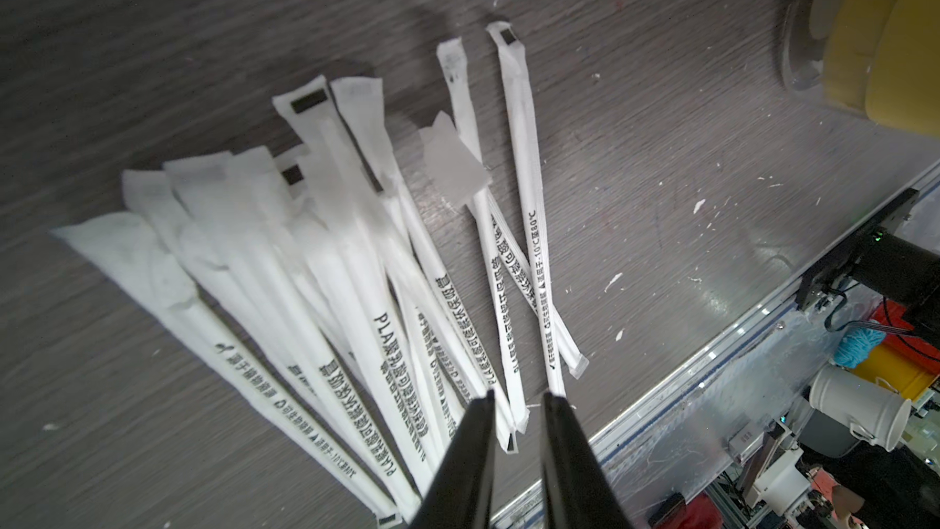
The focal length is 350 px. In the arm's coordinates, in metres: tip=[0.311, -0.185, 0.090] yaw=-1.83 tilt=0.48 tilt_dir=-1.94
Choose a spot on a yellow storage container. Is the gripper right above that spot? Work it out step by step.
Yellow storage container: at (926, 26)
Where the gripper would land: (438, 272)
Error right in the image ~ 0.200 m
Error up in the image ~ 0.083 m
Image right, in the arm's axes = (cos(yaw), sin(yaw)) = (cos(-1.83), sin(-1.83)) = (-0.256, -0.967)
Image up, in the arm's axes = (-sin(yaw), cos(yaw)) = (0.967, -0.256)
Move = error right * image right + error up * image up = 0.200 * (-0.256, -0.967) + 0.083 * (0.967, -0.256) = (0.029, -0.215) m
Goal = tip + move = (0.311, -0.185) + (0.029, -0.215) = (0.340, -0.400) m
Length of the move = sqrt(0.029**2 + (-0.215)**2) = 0.217 m
Lined up (within 0.02 m)? 0.217 >= 0.02, so no
